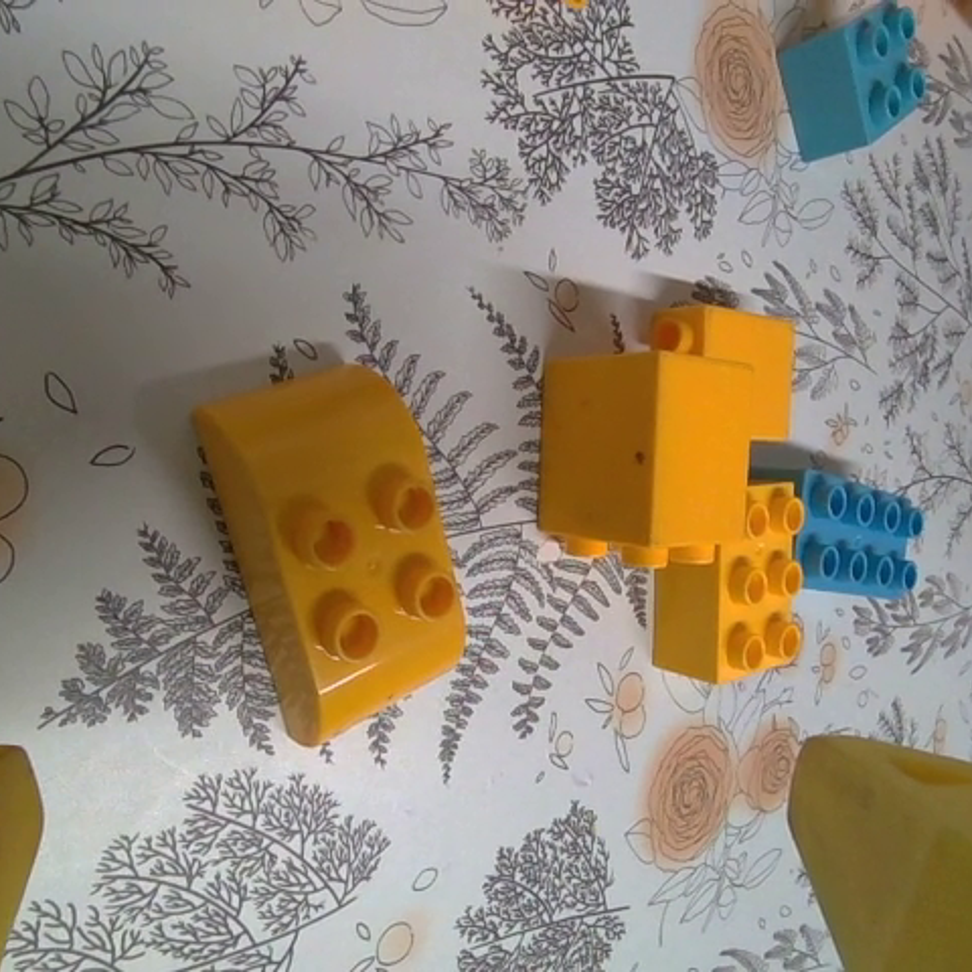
Which way should the gripper move sideways to line up with the small blue brick at x=851, y=82, left or right?

Right

Based on the image, should the gripper go right or left to steer clear of the yellow brick at x=320, y=470?

Right

i need to know: does the small blue brick at x=851, y=82 go farther from the camera or closer to the camera when it's moved to the yellow brick at x=320, y=470?

Closer

In image coordinates, must the small blue brick at x=851, y=82 move up or down to reach the yellow brick at x=320, y=470?

Down

